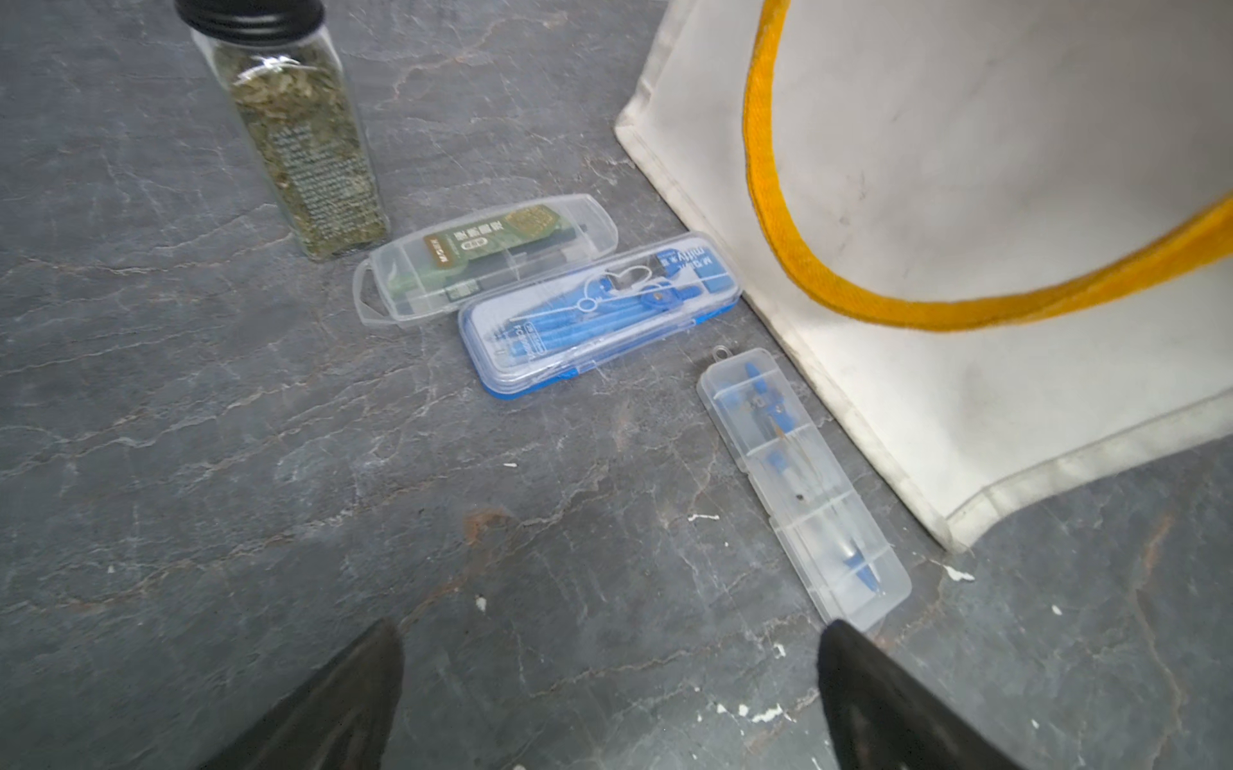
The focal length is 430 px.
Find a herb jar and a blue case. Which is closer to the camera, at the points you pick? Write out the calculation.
Herb jar: pixel (263, 41), depth ~ 14.1 cm
Blue case: pixel (567, 319), depth ~ 21.4 cm
Depths: 14.1 < 21.4
Answer: herb jar
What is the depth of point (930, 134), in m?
0.202
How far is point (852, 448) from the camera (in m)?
0.236
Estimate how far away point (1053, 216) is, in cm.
17.9
